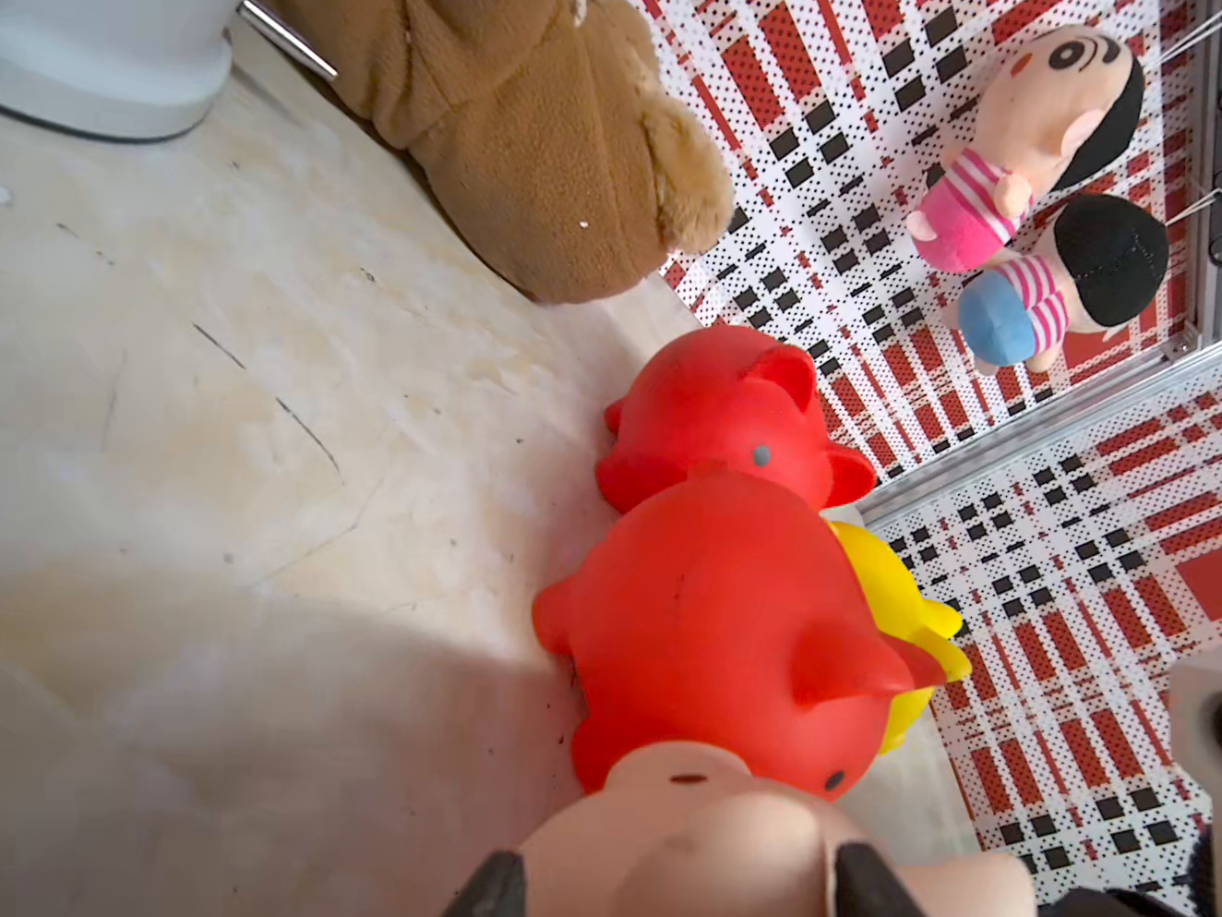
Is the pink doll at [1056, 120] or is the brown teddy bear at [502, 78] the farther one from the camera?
the pink doll

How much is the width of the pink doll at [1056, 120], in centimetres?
approx. 8.9 cm

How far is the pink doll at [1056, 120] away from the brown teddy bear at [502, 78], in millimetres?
approx. 412 mm

